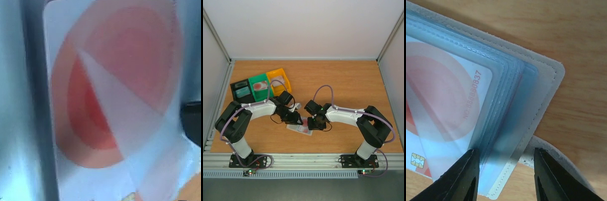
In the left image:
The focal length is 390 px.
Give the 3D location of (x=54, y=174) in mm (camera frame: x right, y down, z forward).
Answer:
(-13, 21, 109)

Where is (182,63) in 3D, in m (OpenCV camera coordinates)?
(0.028, -0.013, 0.133)

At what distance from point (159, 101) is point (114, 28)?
0.115 ft

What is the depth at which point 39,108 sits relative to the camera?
0.348 feet

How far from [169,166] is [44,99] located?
0.064 m

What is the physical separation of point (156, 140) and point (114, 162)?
0.020 metres

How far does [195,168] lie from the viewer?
16.6 cm

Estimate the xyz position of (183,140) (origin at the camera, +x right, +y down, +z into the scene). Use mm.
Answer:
(31, 15, 148)

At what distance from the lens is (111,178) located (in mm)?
124

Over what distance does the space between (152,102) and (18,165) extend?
0.047m

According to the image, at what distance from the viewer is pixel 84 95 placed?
0.348 ft

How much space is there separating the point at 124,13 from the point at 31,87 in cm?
3.3

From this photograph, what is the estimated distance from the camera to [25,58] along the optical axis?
100mm

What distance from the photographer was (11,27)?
0.312ft

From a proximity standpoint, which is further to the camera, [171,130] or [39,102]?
[171,130]

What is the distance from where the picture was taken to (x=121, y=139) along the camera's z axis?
122 mm

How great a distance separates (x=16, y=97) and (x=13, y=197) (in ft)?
0.101

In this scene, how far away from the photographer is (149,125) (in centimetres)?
13.0

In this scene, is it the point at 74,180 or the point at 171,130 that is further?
the point at 171,130

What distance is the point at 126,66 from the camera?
11.4 cm
